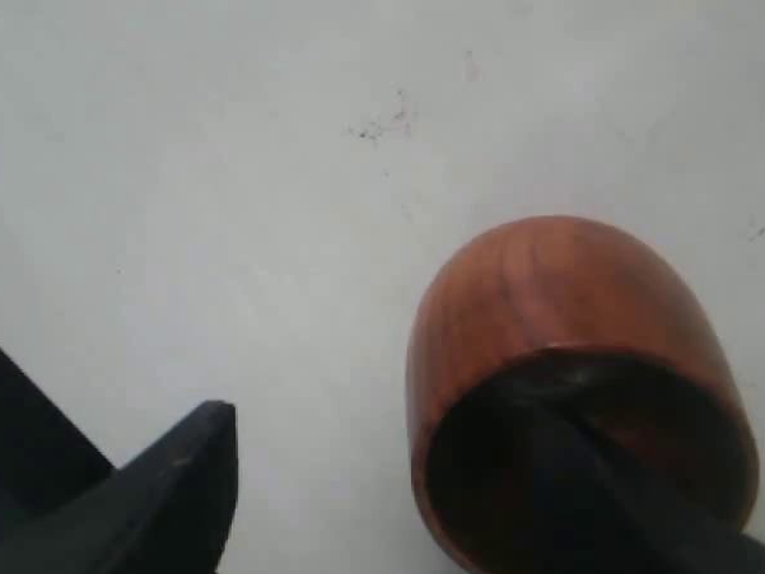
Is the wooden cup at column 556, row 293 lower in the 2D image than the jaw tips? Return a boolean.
False
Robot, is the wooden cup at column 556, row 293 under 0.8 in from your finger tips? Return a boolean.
False
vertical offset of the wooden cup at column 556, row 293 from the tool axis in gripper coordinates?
Up by 1.0 in
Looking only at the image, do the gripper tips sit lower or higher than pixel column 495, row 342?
Lower
